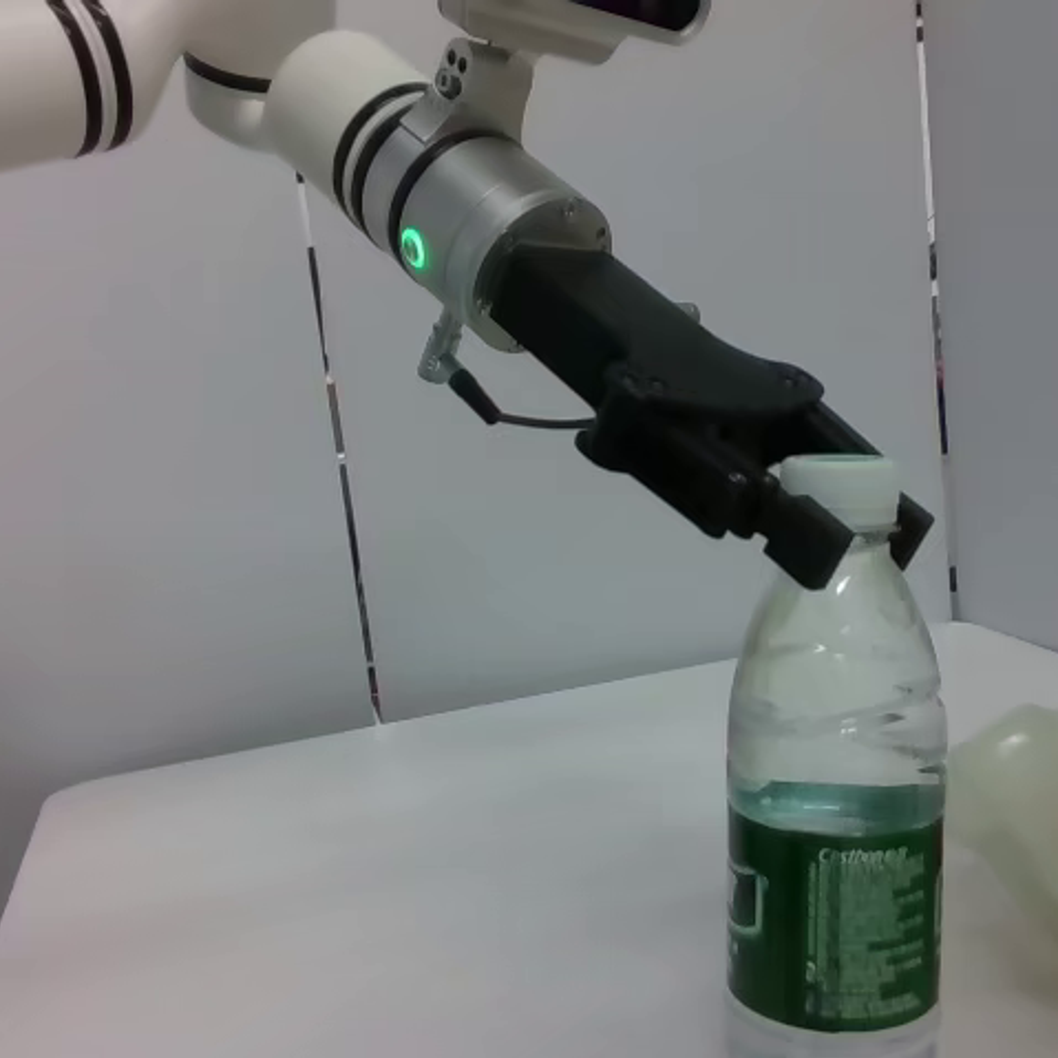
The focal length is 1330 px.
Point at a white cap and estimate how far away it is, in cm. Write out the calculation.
Position in the image: (860, 491)
Edge pixels: (787, 492), (900, 492)
Span in pixels = 900 - 787 = 113 px
Real span ~ 3.3 cm
Distance = focal length * real span / span in pixels = 1330 * 3.3 / 113 = 38.8 cm
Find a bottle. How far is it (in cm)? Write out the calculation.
Position in the image: (836, 771)
Edge pixels: (729, 758), (944, 758)
Span in pixels = 944 - 729 = 215 px
Real span ~ 5.9 cm
Distance = focal length * real span / span in pixels = 1330 * 5.9 / 215 = 36.5 cm
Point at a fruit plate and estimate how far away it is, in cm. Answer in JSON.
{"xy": [1052, 785], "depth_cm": 53.1}
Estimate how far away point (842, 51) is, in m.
0.861
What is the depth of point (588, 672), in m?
0.888
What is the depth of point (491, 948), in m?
0.513
